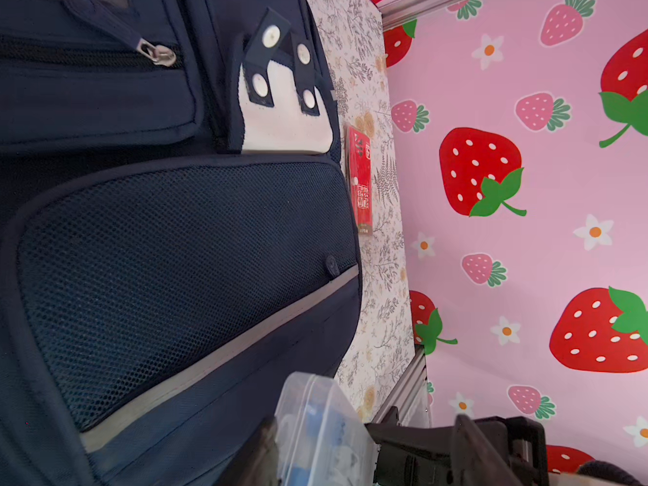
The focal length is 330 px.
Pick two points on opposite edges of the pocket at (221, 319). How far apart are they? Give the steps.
Physical size ≈ 22.9 cm
Edge pixels: (23, 367), (360, 287)
Size in pixels = sqrt((360 - 23)^2 + (367 - 287)^2) = 346 px
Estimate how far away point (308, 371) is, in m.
0.245
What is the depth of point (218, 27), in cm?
20.8
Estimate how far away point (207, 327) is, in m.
0.186
